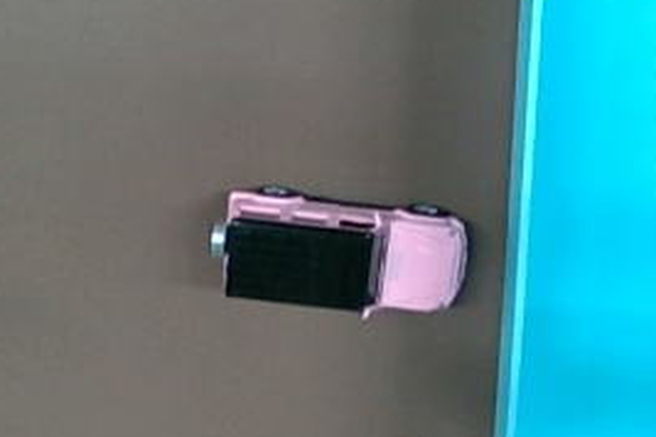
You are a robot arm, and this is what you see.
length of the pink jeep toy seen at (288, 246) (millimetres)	127
